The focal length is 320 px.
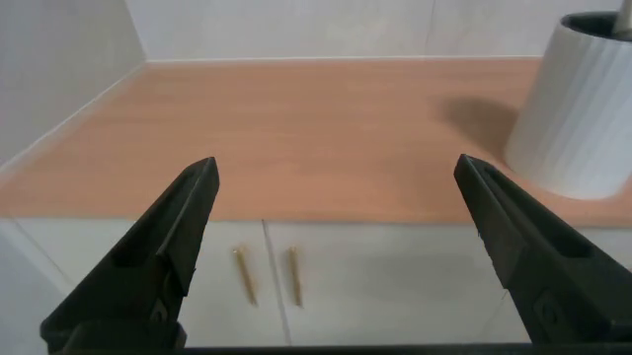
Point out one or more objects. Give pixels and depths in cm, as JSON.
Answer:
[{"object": "white cabinet doors", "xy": [395, 275], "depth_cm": 52.7}]

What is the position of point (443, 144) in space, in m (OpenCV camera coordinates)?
(0.213, -0.060, 0.535)

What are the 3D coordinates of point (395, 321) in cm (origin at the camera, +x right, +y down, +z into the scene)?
(16.5, 29.3, 66.3)

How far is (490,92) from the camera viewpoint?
2.279 feet

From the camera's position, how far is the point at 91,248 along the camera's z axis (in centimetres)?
51.0

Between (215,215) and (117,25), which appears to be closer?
(215,215)

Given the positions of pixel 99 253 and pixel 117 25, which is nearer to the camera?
pixel 99 253

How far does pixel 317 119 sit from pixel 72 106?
509mm

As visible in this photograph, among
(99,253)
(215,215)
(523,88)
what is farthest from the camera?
(523,88)

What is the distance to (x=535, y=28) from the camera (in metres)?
0.820

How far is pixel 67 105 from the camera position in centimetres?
64.4

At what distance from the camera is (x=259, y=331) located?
73.8cm

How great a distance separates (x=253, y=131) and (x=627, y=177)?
1.802ft

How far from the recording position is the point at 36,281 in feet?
1.926

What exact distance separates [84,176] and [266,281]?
33.3 centimetres

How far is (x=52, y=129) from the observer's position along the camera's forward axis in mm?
607

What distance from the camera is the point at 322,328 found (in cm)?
70.6

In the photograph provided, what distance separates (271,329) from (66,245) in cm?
43.9
